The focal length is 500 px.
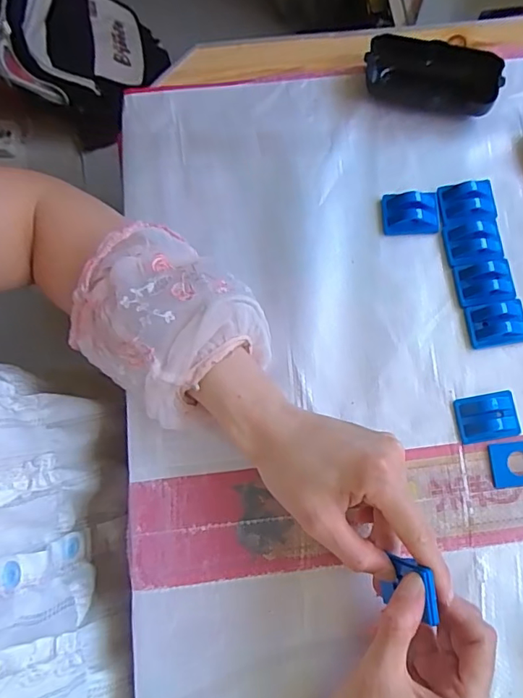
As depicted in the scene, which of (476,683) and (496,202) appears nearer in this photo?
(476,683)

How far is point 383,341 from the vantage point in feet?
1.229

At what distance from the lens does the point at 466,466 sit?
1.111ft

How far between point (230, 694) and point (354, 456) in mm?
193

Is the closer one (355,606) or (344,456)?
(344,456)

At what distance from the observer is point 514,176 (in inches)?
15.47

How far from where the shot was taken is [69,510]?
0.418 meters

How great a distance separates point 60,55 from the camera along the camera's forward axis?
1.321 metres

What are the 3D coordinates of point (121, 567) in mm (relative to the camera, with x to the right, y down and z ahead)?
(-116, 192, 450)

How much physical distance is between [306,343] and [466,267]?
0.139 m

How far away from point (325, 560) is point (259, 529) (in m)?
0.051

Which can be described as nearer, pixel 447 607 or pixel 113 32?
pixel 447 607

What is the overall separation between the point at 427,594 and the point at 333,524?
67 millimetres

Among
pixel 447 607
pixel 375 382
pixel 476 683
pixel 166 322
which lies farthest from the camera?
pixel 375 382

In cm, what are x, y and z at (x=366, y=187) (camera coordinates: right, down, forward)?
(8.9, -13.0, 40.9)

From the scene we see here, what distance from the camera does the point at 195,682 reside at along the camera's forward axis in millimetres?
337

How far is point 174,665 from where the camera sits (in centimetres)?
34.4

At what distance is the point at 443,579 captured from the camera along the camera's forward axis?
0.262 metres

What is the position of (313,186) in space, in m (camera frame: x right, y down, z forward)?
(0.047, -0.129, 0.414)

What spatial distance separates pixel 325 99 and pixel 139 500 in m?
0.360

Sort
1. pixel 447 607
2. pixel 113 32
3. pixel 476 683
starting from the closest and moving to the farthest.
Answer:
pixel 476 683 → pixel 447 607 → pixel 113 32

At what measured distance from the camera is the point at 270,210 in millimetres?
415

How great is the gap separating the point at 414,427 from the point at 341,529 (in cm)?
11.0
